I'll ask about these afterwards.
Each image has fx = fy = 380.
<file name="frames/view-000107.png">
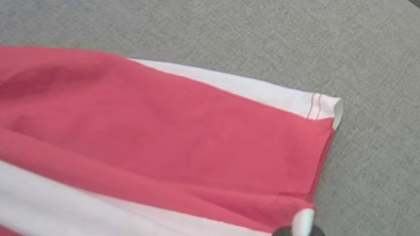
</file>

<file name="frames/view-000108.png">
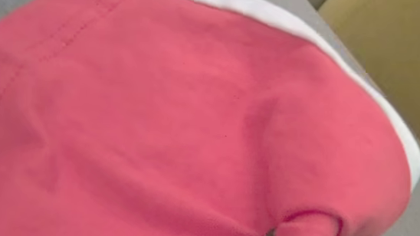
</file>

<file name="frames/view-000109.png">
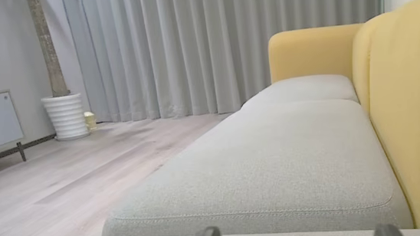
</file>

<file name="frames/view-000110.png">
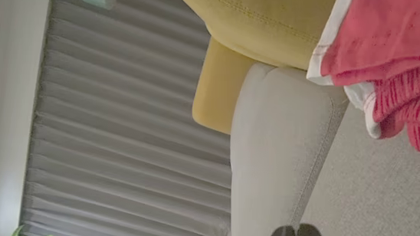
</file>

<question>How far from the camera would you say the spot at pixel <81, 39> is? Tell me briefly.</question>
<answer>The depth of the spot at pixel <81, 39> is 3993mm.</answer>
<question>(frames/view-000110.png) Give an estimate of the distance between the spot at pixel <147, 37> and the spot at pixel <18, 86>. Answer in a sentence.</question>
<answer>In the real scene, the spot at pixel <147, 37> and the spot at pixel <18, 86> are separated by 1243mm, point to point.</answer>
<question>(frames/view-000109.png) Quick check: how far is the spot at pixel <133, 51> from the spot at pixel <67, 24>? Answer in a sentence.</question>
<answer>From the spot at pixel <133, 51> to the spot at pixel <67, 24> it is 644mm.</answer>
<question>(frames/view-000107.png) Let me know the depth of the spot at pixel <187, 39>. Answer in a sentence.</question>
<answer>The camera is separated from the spot at pixel <187, 39> by 285mm.</answer>
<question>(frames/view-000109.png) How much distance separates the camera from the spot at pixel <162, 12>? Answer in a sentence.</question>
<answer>Along the camera's viewing axis, the spot at pixel <162, 12> is 4051mm out.</answer>
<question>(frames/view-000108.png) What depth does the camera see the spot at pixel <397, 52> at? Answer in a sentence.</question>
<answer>The z-distance from the camera to the spot at pixel <397, 52> is 412mm.</answer>
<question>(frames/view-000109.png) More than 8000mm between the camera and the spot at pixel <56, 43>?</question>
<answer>Nope.</answer>
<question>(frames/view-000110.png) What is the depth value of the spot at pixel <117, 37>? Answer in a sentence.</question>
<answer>The distance between the lens and the spot at pixel <117, 37> is 3972mm.</answer>
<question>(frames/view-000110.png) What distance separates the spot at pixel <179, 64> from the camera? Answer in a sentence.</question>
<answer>In camera coordinates, the spot at pixel <179, 64> has a depth of 3972mm.</answer>
